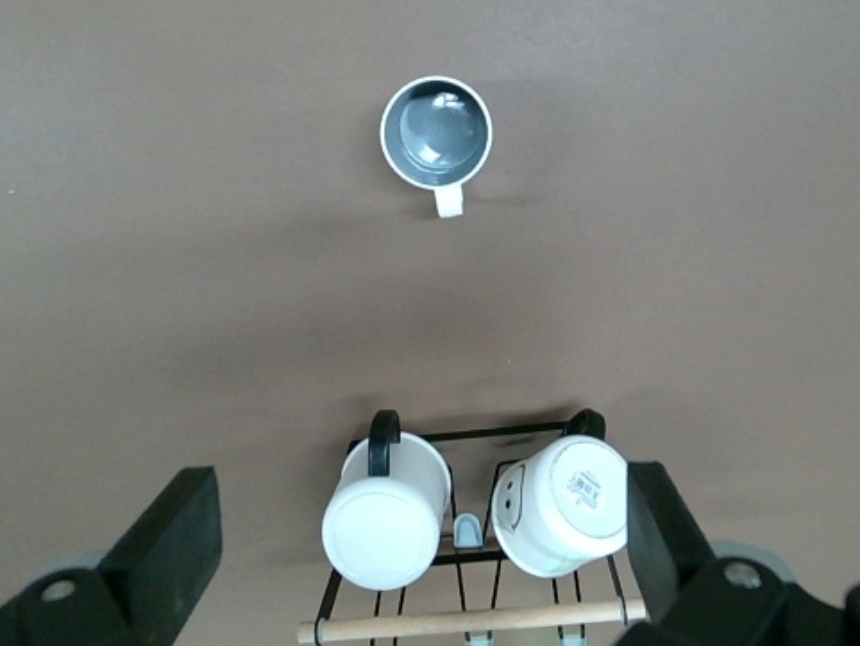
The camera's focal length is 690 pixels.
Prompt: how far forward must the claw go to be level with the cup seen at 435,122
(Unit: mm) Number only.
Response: 433

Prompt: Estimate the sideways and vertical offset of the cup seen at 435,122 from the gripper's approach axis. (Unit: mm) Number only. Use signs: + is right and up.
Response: [-14, 96]

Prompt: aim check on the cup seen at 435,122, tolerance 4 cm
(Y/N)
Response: N

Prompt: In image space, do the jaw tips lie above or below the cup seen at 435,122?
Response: below

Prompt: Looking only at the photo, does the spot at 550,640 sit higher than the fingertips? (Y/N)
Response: N

